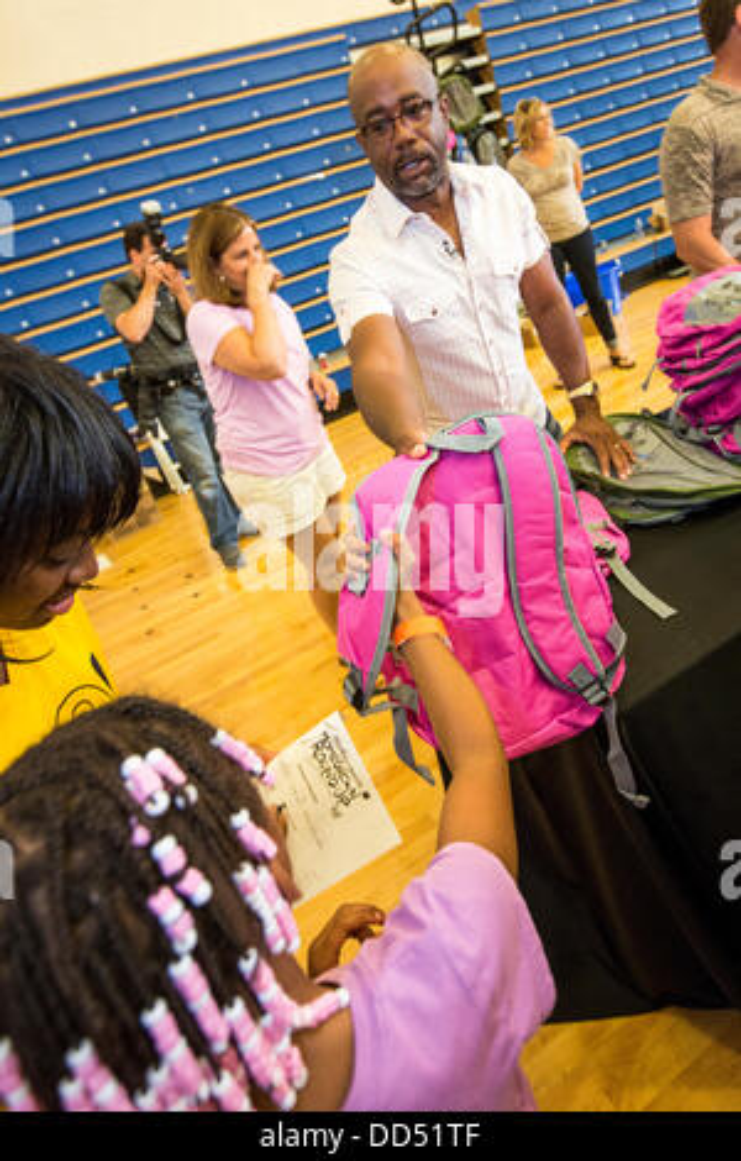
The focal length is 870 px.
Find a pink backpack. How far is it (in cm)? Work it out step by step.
Position in the image: (487, 589)
Edges: (433, 440), (636, 801)
Apparent size = √((636 − 433)² + (801 − 440)²) = 414 px
Actual size ≈ 56.2 cm
Distance from the camera = focal length × actual size ÷ apparent size = 870 × 56.2 ÷ 414 = 118.1 cm
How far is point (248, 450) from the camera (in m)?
2.21
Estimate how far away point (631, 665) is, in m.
1.21
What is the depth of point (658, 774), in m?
1.21
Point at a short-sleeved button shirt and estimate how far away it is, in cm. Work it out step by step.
Position in the image: (448, 290)
Edges: (379, 181), (492, 408)
Apparent size = √((492 − 379)² + (408 − 181)²) = 254 px
Actual size ≈ 46.3 cm
Distance from the camera = focal length × actual size ÷ apparent size = 870 × 46.3 ÷ 254 = 158.6 cm
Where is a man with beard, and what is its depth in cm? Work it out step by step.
Position in the image: (448, 277)
Edges: (364, 55), (606, 470)
Apparent size = √((606 − 364)² + (470 − 55)²) = 480 px
Actual size ≈ 86.4 cm
Distance from the camera = focal length × actual size ÷ apparent size = 870 × 86.4 ÷ 480 = 156.6 cm
